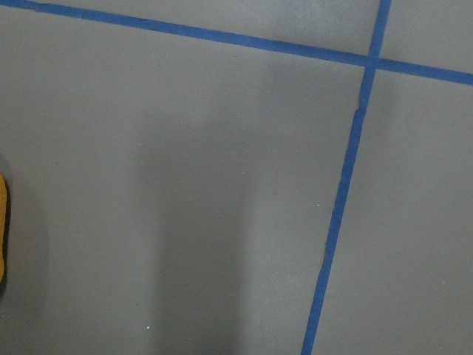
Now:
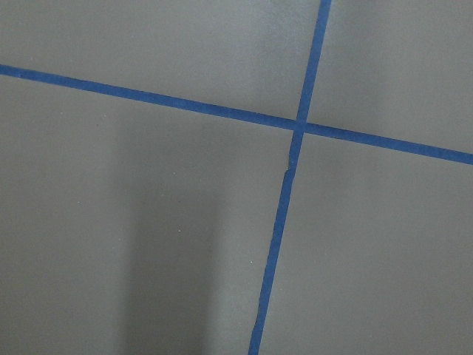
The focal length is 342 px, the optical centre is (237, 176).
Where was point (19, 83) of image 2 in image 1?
[80, 24]
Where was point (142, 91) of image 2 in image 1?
[205, 28]
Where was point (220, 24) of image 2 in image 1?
out of view
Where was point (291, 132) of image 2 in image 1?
[362, 68]
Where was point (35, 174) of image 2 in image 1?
[97, 116]
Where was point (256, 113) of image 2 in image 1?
[324, 49]
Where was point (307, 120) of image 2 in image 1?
[379, 56]
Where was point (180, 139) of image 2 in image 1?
[245, 78]
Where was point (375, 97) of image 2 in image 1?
[454, 29]
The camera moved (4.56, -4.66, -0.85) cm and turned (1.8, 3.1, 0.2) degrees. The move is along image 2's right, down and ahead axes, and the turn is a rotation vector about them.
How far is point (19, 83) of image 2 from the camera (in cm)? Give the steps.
Same point in image 1: (80, 24)
Lens distortion: small
Without the rotation = (80, 24) rotated by (-1.8, -3.1, -0.2) degrees = (59, 33)
Parallax in y = 33 - 83 = -50 px
Pixels from centre = 33 - 176 = -143 px
Depth = (focal length × move down - pixels from centre × move ahead) / parallax = (342 × (-4.66) - (-143) × (-0.85)) / (-50) = (-1593.72 - 121.55) / (-50) = -1715.27 / (-50) = 34.3 cm
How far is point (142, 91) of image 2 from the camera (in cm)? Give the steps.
Same point in image 1: (205, 28)
Lens distortion: small
Without the rotation = (205, 28) rotated by (-1.8, -3.1, -0.2) degrees = (186, 40)
Parallax in y = 40 - 91 = -51 px
Pixels from centre = 40 - 176 = -136 px
Depth = (focal length × move down - pixels from centre × move ahead) / parallax = (342 × (-4.66) - (-136) × (-0.85)) / (-51) = (-1593.72 - 115.6) / (-51) = -1709.32 / (-51) = 33.5 cm
